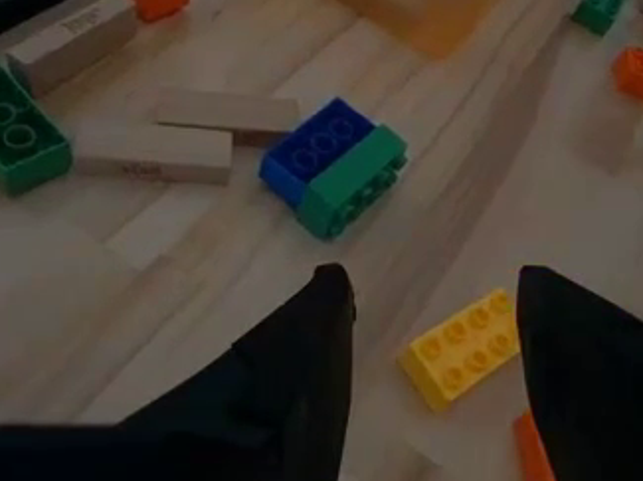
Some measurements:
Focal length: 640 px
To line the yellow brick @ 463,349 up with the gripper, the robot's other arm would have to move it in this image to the left.
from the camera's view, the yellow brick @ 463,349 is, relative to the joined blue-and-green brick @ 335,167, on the right.
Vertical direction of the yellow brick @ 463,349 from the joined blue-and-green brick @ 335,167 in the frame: down
